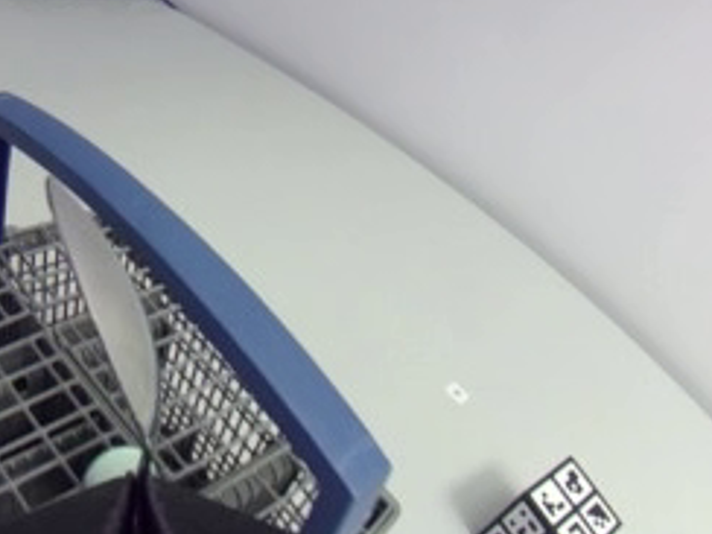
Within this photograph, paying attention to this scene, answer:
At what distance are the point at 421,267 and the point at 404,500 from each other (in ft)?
0.83

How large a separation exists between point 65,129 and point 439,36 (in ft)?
1.93

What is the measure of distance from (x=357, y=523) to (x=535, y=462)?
0.35 metres

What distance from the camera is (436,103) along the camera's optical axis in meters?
0.76

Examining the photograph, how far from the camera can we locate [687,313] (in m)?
0.65

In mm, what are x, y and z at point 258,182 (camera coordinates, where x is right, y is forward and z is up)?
(-92, 630, 81)

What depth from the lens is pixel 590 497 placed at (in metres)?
0.39

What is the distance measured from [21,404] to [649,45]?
2.022 feet

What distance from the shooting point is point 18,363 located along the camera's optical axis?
24.6 cm

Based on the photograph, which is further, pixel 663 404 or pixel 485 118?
pixel 485 118

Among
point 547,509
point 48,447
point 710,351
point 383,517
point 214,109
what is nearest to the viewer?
point 48,447

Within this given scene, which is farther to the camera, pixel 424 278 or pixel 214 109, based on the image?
pixel 214 109

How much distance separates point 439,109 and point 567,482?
1.574ft

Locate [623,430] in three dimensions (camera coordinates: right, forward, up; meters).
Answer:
(0.249, 0.554, -0.136)

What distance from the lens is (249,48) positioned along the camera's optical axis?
2.942 ft

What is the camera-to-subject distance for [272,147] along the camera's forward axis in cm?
69.4

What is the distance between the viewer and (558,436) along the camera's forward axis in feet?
1.69

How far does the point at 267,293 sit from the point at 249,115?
0.30 m

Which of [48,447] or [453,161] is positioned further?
[453,161]

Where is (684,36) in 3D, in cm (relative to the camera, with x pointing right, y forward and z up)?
(33.1, 55.7, 21.6)

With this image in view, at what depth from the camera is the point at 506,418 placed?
1.666 feet

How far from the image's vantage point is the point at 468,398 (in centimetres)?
50.9

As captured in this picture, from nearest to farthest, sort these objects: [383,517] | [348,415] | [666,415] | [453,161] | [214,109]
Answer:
[348,415] < [383,517] < [666,415] < [214,109] < [453,161]
